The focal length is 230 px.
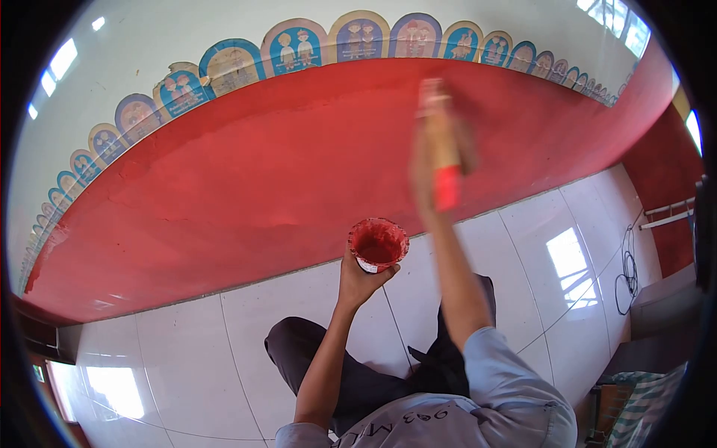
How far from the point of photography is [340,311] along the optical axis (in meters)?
0.369

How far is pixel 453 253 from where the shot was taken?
313 mm

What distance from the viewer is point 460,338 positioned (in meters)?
0.332

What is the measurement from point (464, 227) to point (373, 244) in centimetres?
60.4

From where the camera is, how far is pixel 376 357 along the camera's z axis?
68.6cm

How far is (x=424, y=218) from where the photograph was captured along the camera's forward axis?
0.320 m

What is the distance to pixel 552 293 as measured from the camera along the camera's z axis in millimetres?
756

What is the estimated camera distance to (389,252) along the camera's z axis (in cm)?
42.2

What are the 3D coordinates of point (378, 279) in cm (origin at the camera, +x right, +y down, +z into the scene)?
(3.1, 7.5, 36.5)

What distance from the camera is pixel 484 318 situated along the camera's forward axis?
311mm

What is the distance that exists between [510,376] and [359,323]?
589 millimetres

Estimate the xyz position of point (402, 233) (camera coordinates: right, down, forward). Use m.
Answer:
(0.072, -0.001, 0.381)

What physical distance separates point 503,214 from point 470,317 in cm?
77.0

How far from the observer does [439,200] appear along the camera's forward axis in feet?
0.638

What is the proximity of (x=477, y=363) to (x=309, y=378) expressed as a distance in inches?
10.95

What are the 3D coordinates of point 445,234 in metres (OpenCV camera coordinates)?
(0.124, 0.001, 0.314)
